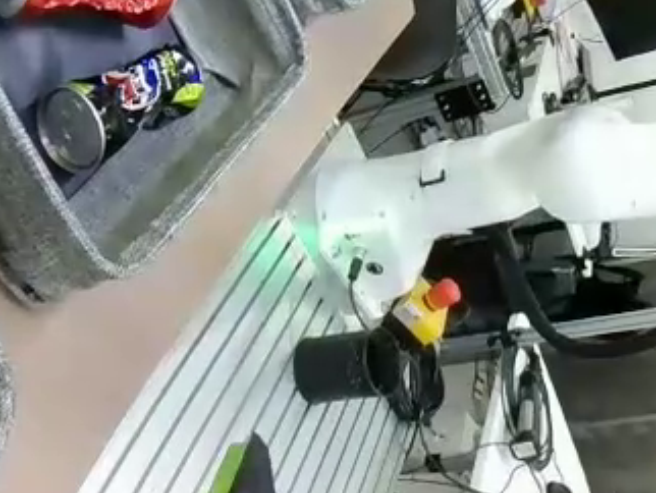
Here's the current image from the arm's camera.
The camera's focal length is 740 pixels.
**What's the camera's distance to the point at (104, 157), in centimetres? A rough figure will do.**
Approx. 44 cm

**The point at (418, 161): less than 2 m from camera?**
Yes

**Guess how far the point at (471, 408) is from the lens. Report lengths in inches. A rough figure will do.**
Approx. 46 in

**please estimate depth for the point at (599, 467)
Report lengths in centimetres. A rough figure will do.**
Approx. 315 cm

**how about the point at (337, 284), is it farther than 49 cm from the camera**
Yes

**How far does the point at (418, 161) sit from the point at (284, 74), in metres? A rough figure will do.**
Approx. 0.37 m

